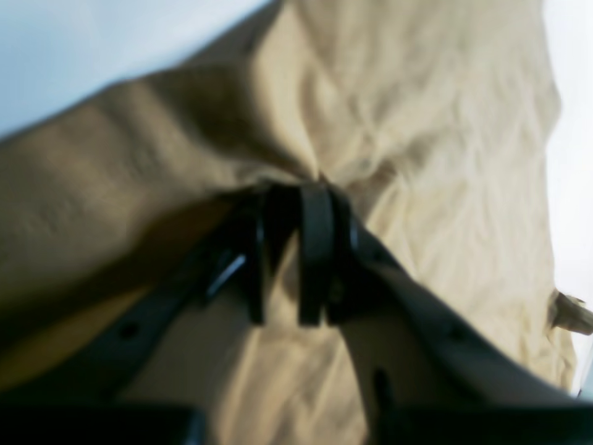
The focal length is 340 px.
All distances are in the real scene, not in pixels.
Between the spot at pixel (5, 292) and the spot at pixel (324, 101), the distance is 11.1 cm.
Between the spot at pixel (190, 68) and the spot at pixel (209, 288), the distance is 5.9 cm.
Between the spot at pixel (102, 313) and the spot at pixel (411, 176), the distance is 13.6 cm.
The spot at pixel (102, 313) and the spot at pixel (324, 101) differ in depth, and the closer of them is the spot at pixel (102, 313).
